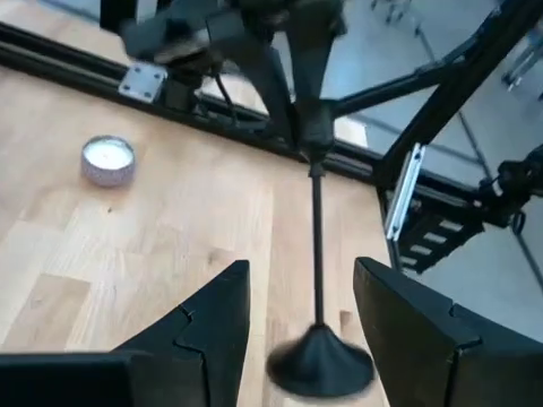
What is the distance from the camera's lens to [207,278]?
1.347 ft

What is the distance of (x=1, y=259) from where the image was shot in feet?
1.128

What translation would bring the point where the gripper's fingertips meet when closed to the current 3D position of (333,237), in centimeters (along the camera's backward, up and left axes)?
(-41.3, -2.9, -7.9)

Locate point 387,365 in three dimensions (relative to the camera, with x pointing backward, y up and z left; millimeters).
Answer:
(-84, -38, -27)

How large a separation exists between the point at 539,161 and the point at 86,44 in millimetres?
761

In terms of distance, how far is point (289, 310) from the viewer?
1.387ft

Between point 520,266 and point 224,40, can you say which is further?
point 520,266

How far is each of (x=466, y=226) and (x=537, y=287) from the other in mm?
1819

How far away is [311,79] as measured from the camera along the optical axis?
0.206m

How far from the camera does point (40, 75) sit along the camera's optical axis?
51.1cm

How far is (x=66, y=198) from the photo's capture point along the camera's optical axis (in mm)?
409

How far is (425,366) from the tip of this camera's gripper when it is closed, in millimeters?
47

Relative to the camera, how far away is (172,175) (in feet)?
1.599

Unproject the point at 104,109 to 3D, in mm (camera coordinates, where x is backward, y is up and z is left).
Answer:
(-521, 136, 240)

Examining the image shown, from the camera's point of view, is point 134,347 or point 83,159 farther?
point 83,159

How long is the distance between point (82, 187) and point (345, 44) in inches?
125.80

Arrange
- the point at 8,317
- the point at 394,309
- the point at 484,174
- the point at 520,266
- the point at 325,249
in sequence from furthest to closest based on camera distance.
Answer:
1. the point at 484,174
2. the point at 520,266
3. the point at 325,249
4. the point at 8,317
5. the point at 394,309

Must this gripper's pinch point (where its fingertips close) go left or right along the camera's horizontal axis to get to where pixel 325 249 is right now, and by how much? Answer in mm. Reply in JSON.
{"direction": "right", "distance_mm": 65}

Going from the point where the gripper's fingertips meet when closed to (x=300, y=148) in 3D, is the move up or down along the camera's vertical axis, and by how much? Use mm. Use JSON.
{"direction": "up", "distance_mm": 53}

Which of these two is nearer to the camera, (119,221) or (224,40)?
(224,40)

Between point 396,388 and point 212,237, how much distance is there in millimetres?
381

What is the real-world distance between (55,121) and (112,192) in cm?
13.7

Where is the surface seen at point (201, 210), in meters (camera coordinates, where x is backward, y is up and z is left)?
(-0.469, -0.009, 0.090)

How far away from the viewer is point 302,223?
51.9cm

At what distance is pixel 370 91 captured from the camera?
1.696 ft

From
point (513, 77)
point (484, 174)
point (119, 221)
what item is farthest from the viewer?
point (513, 77)

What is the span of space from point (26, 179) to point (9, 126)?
0.091 m
